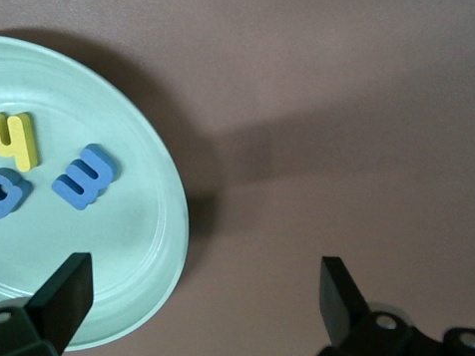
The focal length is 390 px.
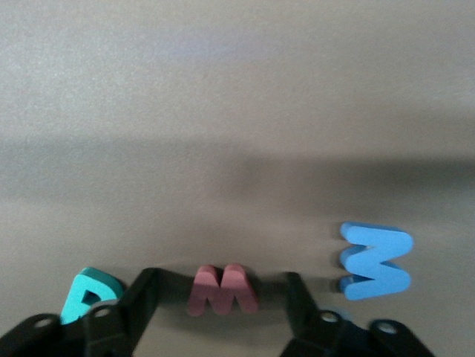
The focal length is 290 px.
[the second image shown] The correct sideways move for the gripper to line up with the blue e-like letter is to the right.
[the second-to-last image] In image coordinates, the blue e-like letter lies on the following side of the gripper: left.
